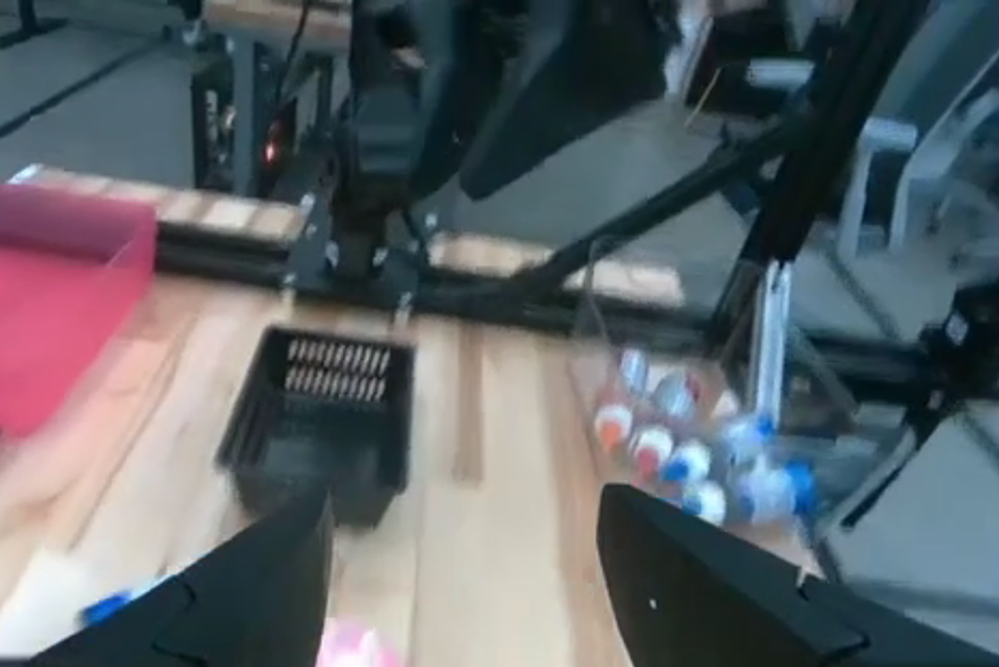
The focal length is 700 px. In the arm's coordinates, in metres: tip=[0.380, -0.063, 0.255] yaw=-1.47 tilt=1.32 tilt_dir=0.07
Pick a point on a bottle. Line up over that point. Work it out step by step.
Bottle: at (687, 470)
Spot straight below the gripper: below the picture
Error right in the picture: about 0.211 m
Error up in the picture: about 0.289 m
Picture right, in the arm's axes = (cos(yaw), sin(yaw)) = (cos(-1.47), sin(-1.47)) = (0.101, -0.995)
Picture up, in the arm's axes = (-sin(yaw), cos(yaw)) = (0.995, 0.101)
Move = error right * picture right + error up * picture up = 0.211 * (0.101, -0.995) + 0.289 * (0.995, 0.101) = (0.309, -0.181) m
Target = tip + move = (0.380, -0.063) + (0.309, -0.181) = (0.689, -0.244) m
Length of the move = sqrt(0.309^2 + (-0.181)^2) = 0.358 m
Lined up before the move (within 0.02 m)? 0.358 >= 0.02, so no
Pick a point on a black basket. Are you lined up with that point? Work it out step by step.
Black basket: at (318, 427)
Spot straight below the gripper: below the picture
Error right in the picture: about -0.048 m
Error up in the picture: about 0.336 m
Picture right, in the arm's axes = (cos(yaw), sin(yaw)) = (cos(-1.47), sin(-1.47)) = (0.101, -0.995)
Picture up, in the arm's axes = (-sin(yaw), cos(yaw)) = (0.995, 0.101)
Move = error right * picture right + error up * picture up = -0.048 * (0.101, -0.995) + 0.336 * (0.995, 0.101) = (0.329, 0.082) m
Target = tip + move = (0.380, -0.063) + (0.329, 0.082) = (0.709, 0.019) m
Length of the move = sqrt(0.329^2 + 0.082^2) = 0.339 m
Lined up (within 0.02 m)? 0.339 >= 0.02, so no
